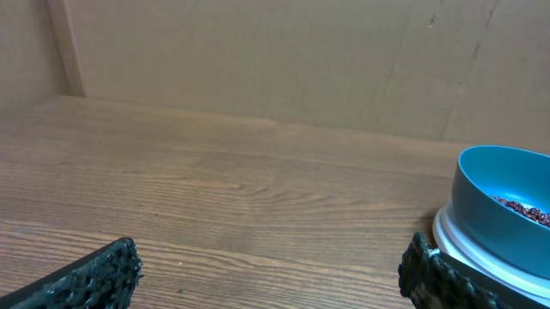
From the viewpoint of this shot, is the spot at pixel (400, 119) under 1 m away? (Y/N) Y.
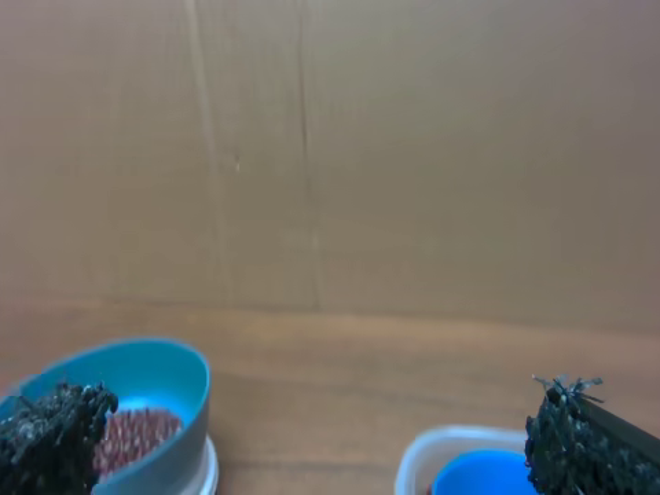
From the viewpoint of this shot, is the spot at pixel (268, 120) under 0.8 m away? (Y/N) Y.
